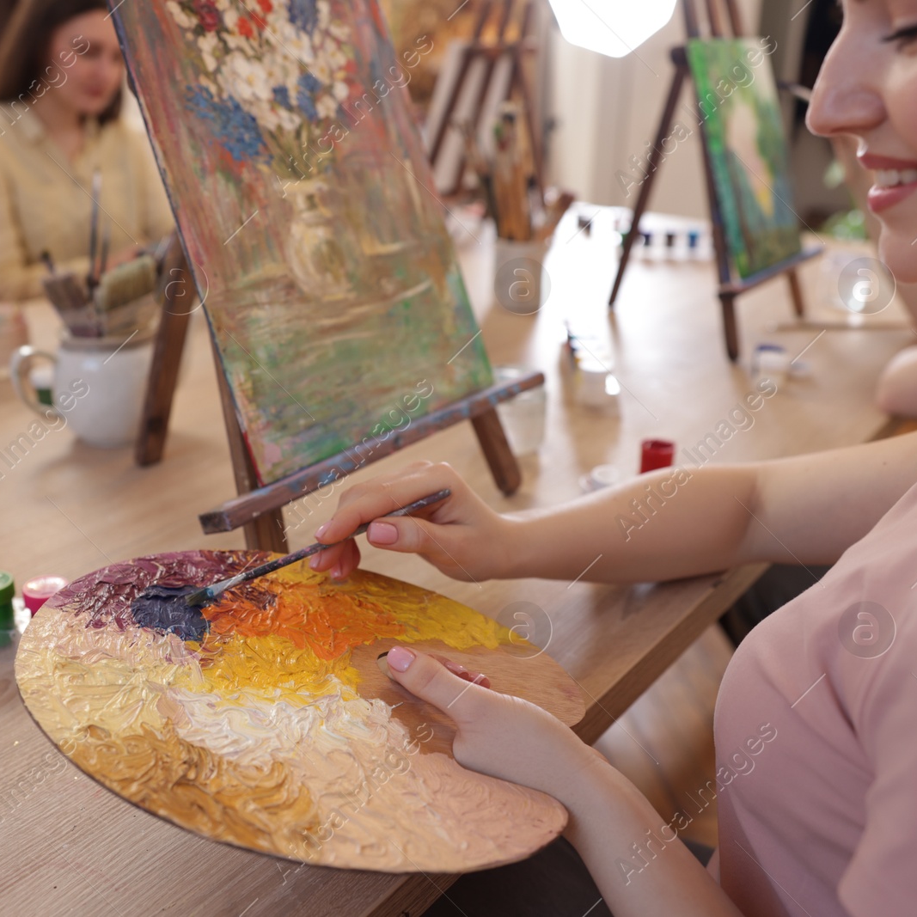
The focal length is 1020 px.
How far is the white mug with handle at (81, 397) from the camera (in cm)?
136.1
